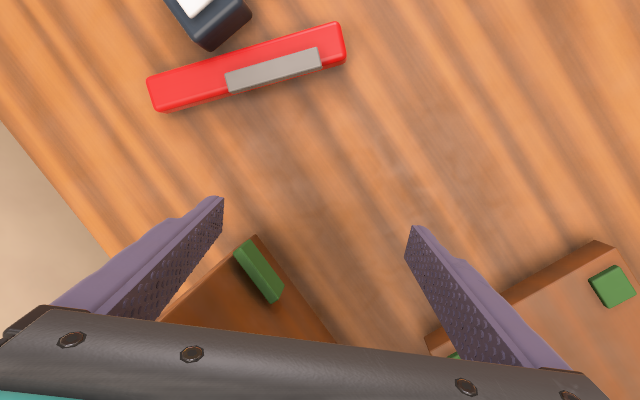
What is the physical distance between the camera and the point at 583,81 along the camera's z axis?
302 millimetres

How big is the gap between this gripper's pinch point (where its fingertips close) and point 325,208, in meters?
0.136

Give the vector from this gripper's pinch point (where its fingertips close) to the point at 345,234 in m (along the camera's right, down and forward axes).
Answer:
(0.030, 0.019, 0.138)

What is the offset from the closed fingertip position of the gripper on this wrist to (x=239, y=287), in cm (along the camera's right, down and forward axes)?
(-6.4, 5.3, 5.3)

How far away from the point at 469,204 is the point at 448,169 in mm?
43

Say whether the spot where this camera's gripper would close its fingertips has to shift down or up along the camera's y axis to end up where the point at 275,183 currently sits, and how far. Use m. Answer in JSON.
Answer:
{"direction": "up", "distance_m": 0.036}

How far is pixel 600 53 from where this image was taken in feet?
0.973

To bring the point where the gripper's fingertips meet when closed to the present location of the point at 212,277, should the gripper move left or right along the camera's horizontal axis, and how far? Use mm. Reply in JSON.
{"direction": "left", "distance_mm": 78}

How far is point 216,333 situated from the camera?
0.072 metres

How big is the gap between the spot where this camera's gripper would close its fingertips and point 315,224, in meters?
0.140

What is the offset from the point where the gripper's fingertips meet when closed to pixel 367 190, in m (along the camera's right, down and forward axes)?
(0.052, -0.028, 0.129)

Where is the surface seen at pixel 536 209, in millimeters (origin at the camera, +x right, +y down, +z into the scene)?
(220, 10, 324)

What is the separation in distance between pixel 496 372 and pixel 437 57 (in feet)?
0.996

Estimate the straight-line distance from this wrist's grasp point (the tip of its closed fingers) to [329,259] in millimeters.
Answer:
153

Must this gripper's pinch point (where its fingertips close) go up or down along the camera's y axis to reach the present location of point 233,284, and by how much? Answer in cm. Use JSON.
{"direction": "down", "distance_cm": 4.9}

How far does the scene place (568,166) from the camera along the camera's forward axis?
0.315 m

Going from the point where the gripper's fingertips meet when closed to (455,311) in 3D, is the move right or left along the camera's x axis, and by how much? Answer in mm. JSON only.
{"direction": "right", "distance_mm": 60}

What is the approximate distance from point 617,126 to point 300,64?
12.08 inches

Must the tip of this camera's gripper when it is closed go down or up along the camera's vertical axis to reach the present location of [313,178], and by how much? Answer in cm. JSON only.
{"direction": "up", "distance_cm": 4.1}

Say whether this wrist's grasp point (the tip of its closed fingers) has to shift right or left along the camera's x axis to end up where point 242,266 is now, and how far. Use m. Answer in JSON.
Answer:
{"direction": "left", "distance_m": 0.062}
